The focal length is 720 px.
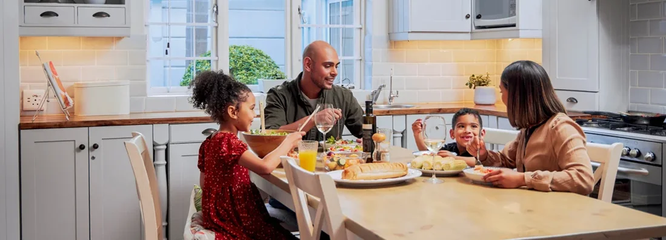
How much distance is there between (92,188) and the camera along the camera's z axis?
4.11 metres

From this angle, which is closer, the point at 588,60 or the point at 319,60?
the point at 319,60

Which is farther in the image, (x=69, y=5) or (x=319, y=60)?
(x=69, y=5)

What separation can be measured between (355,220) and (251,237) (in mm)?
892

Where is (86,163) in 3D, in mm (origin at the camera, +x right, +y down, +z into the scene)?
(-1396, 246, 4078)

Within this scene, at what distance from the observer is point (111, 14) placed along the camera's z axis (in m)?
4.29

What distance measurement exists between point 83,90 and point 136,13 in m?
0.64

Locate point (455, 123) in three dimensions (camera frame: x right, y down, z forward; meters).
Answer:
(0.49, 0.02, 2.90)

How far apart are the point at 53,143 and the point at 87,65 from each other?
74 centimetres

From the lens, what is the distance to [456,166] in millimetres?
2461

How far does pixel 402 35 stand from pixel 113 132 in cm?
214

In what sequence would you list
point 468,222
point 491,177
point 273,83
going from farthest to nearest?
point 273,83 > point 491,177 > point 468,222

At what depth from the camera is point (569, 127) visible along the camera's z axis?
2.26 metres

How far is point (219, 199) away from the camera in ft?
8.55

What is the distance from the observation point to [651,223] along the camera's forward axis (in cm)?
172

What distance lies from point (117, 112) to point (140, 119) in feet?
1.33

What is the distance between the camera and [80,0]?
4.37 meters

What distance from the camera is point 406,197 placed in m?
2.07

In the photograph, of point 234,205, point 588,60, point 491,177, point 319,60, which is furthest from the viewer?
point 588,60

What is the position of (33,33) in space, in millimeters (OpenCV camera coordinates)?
(-1734, -500, 4164)

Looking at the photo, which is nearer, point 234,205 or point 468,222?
point 468,222

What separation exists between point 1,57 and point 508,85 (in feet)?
8.47

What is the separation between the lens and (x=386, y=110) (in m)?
4.66
